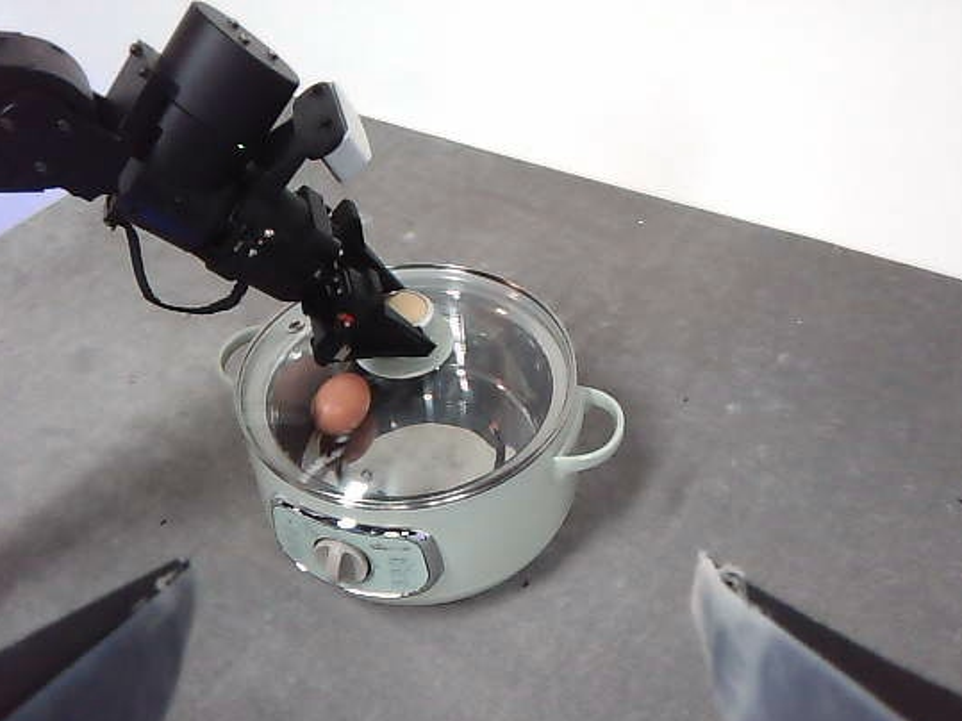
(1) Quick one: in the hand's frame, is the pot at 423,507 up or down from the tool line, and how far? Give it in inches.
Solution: down 5.9 in
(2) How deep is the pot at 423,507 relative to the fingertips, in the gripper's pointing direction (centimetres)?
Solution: 32.2 cm
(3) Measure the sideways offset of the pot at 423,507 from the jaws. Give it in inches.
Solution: left 0.8 in
